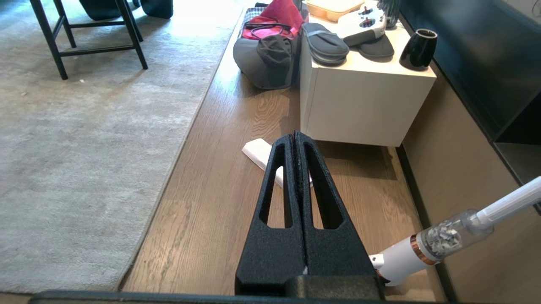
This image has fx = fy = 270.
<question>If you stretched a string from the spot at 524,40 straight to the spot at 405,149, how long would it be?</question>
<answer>20.8 in.</answer>
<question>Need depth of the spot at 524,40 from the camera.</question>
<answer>24.0 in.</answer>
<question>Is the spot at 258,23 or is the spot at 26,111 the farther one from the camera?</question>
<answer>The spot at 258,23.</answer>
